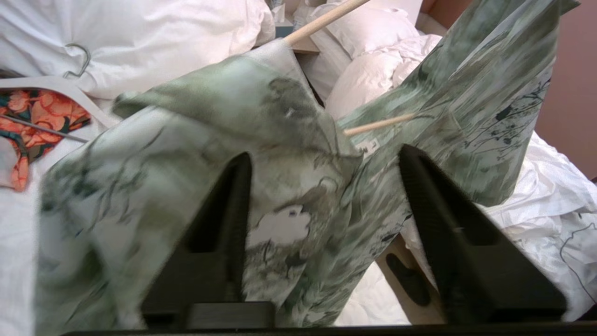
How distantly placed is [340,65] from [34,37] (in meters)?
1.192

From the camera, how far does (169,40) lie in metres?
0.786

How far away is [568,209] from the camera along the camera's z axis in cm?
111.5

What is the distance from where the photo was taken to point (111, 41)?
74.5 centimetres

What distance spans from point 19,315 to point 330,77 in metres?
1.462

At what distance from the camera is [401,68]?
1378 mm

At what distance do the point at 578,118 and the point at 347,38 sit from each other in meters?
1.633

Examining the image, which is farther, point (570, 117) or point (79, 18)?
point (570, 117)

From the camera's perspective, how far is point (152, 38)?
76.6cm

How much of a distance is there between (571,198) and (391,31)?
110.9 centimetres

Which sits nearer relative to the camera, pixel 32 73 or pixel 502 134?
pixel 502 134

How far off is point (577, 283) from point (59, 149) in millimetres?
1509

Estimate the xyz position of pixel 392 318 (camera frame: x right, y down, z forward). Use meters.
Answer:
(0.213, 0.329, 0.681)

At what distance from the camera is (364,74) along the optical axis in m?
1.330

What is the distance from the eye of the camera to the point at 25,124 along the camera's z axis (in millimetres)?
675

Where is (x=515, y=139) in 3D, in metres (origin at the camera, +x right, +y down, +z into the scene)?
(0.212, -0.033, 0.293)

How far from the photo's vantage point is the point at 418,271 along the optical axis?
4.004ft

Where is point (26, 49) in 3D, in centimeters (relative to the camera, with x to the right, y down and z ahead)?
(-62.7, -28.7, 69.7)

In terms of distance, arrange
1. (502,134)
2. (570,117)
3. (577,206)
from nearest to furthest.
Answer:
(502,134) < (577,206) < (570,117)

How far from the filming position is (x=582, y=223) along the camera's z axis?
1158 millimetres

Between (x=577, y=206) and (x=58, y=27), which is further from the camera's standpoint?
(x=577, y=206)

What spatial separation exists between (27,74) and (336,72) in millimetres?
1214

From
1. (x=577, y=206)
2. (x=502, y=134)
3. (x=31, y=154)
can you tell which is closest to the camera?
(x=502, y=134)
